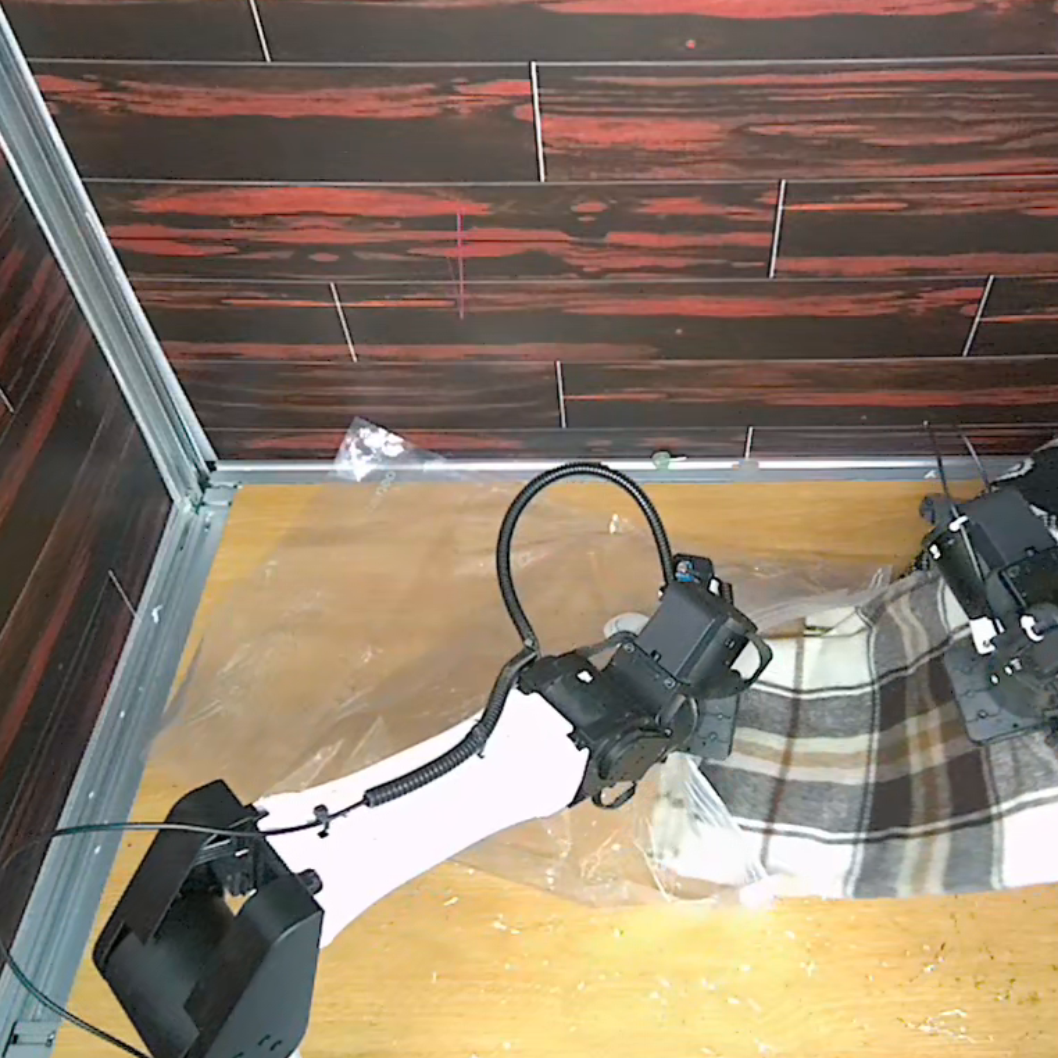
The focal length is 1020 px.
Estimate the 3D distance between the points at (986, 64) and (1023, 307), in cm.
27.7
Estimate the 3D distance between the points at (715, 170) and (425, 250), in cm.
29.4
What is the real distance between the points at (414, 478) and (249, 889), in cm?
77.5
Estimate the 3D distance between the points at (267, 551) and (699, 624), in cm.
68.8
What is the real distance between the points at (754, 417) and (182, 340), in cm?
65.0
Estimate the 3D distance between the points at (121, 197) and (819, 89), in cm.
66.3
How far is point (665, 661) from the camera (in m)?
0.642
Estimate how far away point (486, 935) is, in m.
0.887
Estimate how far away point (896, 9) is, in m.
0.832
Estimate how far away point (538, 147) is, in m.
0.921
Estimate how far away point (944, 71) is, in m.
0.865
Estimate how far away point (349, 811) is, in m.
0.489
